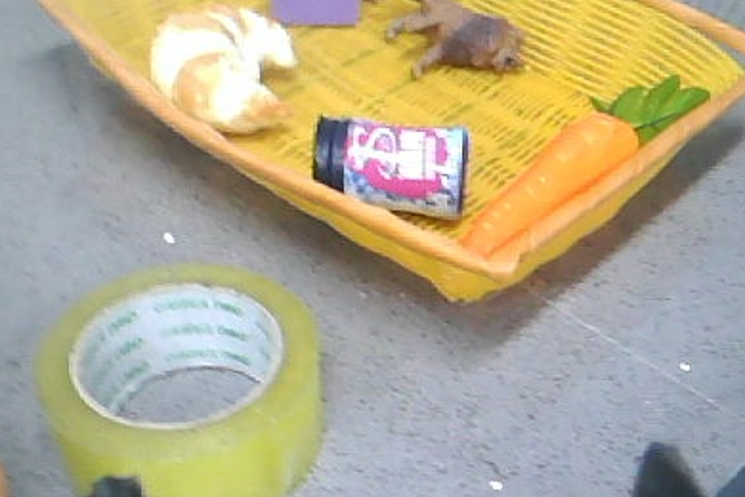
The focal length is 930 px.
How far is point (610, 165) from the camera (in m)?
0.497
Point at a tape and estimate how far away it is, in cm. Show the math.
Location: (214, 471)
Edge pixels: (47, 417), (319, 383)
Apparent span = sqrt((319 - 47)^2 + (417 - 383)^2) = 274 px
True span: about 10.2 cm
Distance = focal length * true span / apparent span = 930 * 10.2 / 274 = 34.6 cm
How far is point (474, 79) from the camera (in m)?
0.624
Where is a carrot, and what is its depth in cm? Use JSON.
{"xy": [593, 146], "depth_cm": 49.6}
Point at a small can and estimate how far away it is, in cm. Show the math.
Location: (402, 169)
Edge pixels: (314, 161), (465, 173)
Apparent span = sqrt((465 - 314)^2 + (173 - 161)^2) = 151 px
True span: about 7.7 cm
Distance = focal length * true span / apparent span = 930 * 7.7 / 151 = 47.4 cm
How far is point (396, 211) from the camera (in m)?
0.501
